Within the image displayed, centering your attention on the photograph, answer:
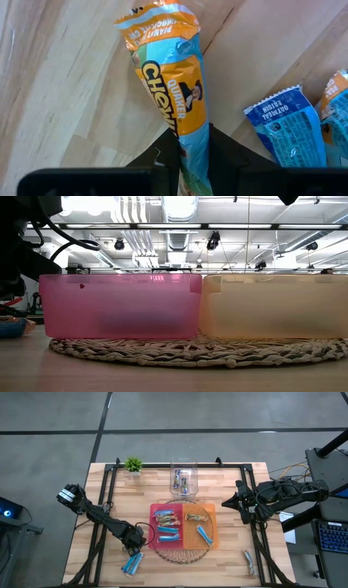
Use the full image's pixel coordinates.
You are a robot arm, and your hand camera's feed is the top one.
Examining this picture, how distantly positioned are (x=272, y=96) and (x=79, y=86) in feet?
0.331

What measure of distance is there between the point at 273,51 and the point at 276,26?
0.039ft

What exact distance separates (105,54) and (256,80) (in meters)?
0.080

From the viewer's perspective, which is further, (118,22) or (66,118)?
(66,118)

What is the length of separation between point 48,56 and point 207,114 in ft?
0.257

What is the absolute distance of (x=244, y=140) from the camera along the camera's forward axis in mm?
115

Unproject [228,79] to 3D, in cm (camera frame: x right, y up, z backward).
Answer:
(2.9, 1.1, -9.4)

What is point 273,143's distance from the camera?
0.101 m

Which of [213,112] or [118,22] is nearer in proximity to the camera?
[118,22]

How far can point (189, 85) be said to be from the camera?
0.069 metres

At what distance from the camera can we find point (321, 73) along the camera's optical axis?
3.87 inches

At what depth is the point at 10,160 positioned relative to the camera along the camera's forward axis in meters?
0.107

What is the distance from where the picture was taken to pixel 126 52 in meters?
0.084

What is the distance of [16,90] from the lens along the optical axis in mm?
88

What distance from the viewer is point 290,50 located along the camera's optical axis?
91mm

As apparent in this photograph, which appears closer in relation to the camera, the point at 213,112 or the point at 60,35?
the point at 60,35

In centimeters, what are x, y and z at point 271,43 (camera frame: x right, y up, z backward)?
(4.8, 2.8, -8.8)

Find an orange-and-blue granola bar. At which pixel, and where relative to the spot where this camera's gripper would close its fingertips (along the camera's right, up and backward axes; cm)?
(176,106), offset (-0.9, 1.6, 3.9)
